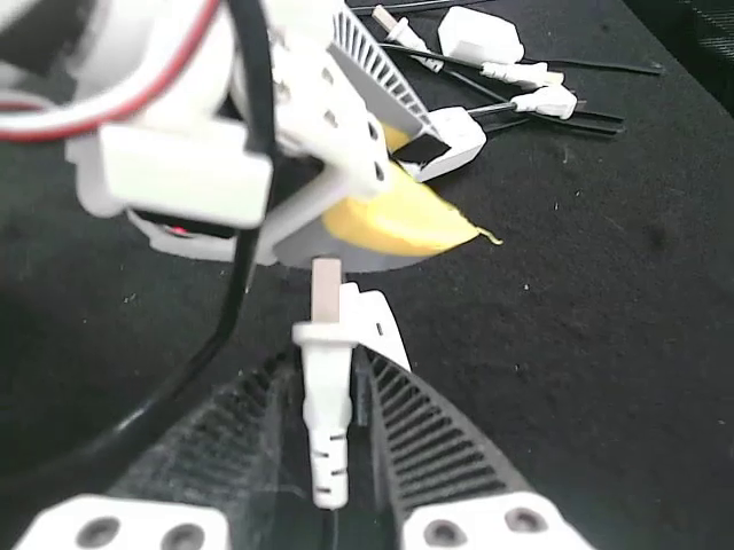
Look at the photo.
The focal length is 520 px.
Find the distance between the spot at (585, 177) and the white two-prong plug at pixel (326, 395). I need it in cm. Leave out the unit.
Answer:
24.9
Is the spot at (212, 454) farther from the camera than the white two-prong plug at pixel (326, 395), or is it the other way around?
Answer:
white two-prong plug at pixel (326, 395)
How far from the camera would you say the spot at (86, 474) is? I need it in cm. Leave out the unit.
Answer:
18.3
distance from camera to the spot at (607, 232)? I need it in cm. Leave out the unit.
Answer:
29.3
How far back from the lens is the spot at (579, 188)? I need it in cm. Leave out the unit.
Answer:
30.1
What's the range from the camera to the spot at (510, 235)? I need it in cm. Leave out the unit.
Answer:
27.5
